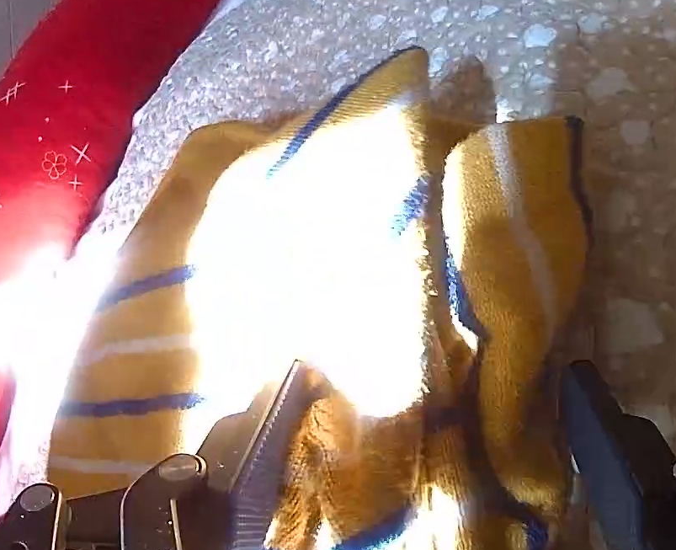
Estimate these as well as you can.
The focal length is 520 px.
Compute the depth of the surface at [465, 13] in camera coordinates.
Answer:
23.8 centimeters, roughly.
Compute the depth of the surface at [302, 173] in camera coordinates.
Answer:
13.4 centimeters, roughly.
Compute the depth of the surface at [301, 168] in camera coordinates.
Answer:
13.4 centimeters, roughly.
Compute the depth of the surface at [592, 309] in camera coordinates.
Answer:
13.2 centimeters, roughly.
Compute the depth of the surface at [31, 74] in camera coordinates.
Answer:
53.9 centimeters, roughly.
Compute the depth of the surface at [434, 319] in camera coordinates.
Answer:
10.9 centimeters, roughly.
